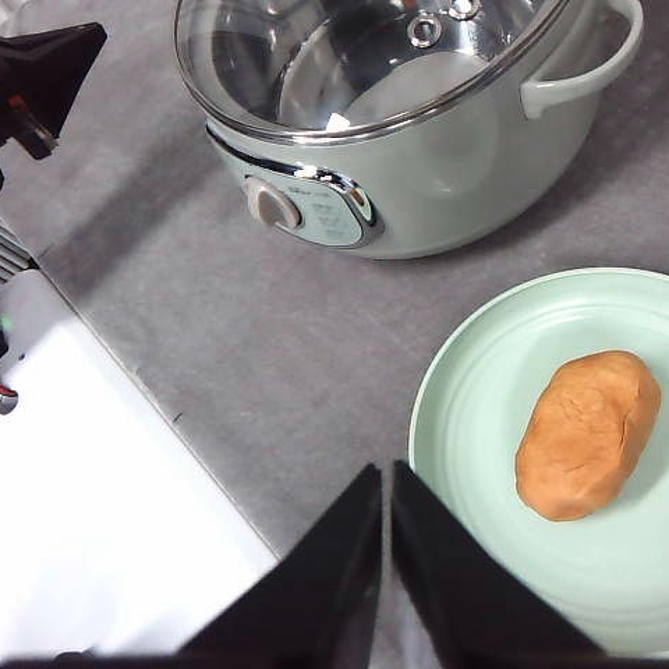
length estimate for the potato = 9.0 cm.
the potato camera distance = 30.1 cm.
